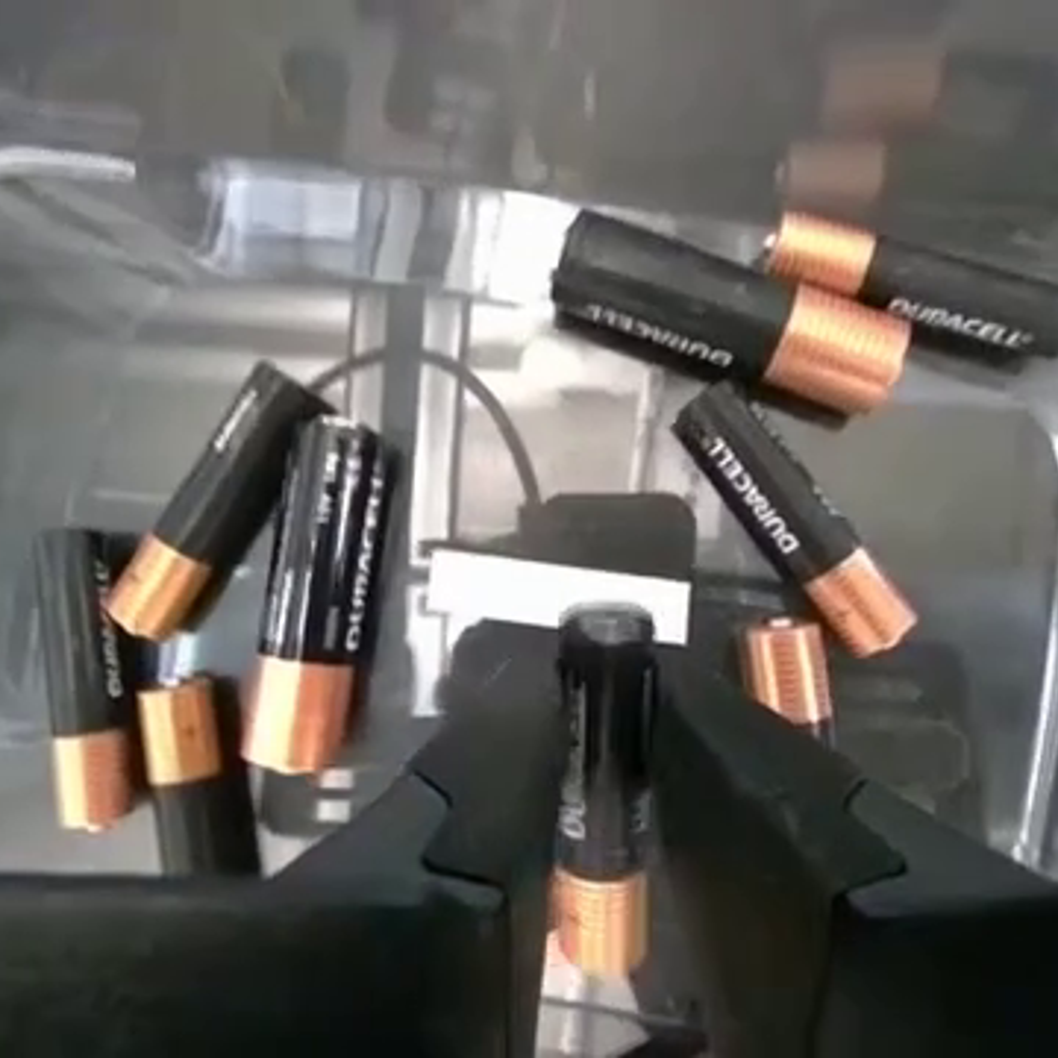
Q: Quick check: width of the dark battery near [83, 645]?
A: 1.2 cm
